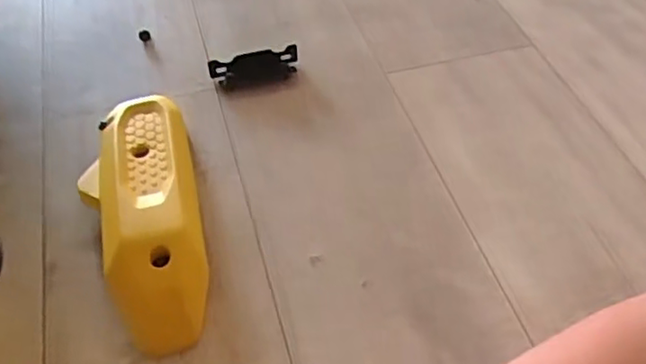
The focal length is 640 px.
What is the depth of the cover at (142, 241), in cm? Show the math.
Opposite edges: (121, 103), (165, 355)
Actual size ≈ 24.9 cm
Apparent size = √((165 - 121)² + (355 - 103)²) = 256 px
Depth = focal length × actual size / apparent size = 640 × 24.9 / 256 = 62.2 cm
